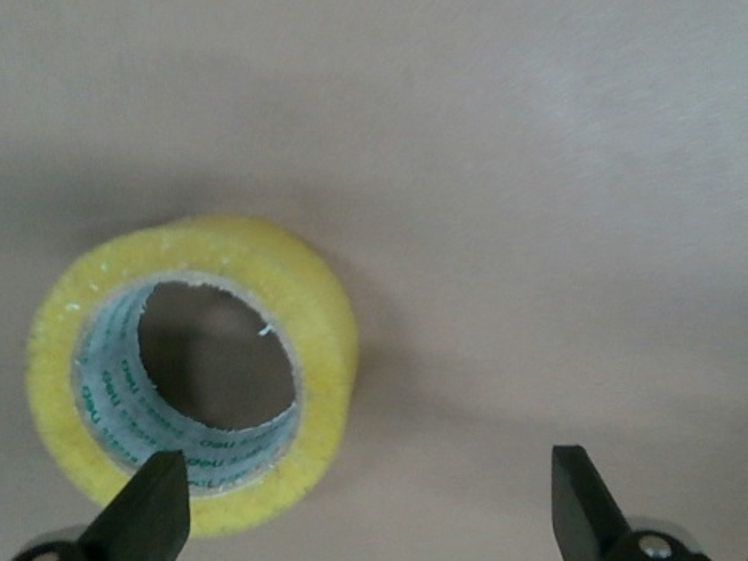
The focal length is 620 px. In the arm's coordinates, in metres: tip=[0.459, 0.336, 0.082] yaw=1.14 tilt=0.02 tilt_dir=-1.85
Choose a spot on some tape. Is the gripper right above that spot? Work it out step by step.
Tape: pixel (104, 419)
Going straight down, the gripper lands at: (385, 356)
Offset right in the image ≈ -0.097 m
Offset up in the image ≈ -0.010 m
Image right, in the arm's axes = (cos(yaw), sin(yaw)) = (cos(1.14), sin(1.14)) = (0.418, 0.909)
Image up, in the arm's axes = (-sin(yaw), cos(yaw)) = (-0.909, 0.418)
Move = offset right * image right + offset up * image up = -0.097 * (0.418, 0.909) + (-0.010) * (-0.909, 0.418) = (-0.031, -0.092) m
Target = tip + move = (0.459, 0.336) + (-0.031, -0.092) = (0.428, 0.244) m
Distance to move = sqrt((-0.031)^2 + (-0.092)^2) = 0.097 m
Lined up (within 0.02 m)? 0.097 >= 0.02, so no
